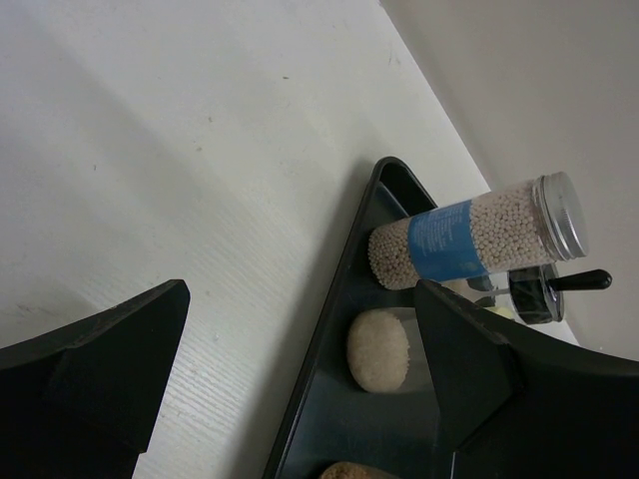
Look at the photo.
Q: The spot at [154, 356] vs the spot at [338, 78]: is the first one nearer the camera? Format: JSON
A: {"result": true}
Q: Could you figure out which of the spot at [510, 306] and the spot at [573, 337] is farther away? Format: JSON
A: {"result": "spot at [573, 337]"}
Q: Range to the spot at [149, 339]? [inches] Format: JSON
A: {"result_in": 4.7}
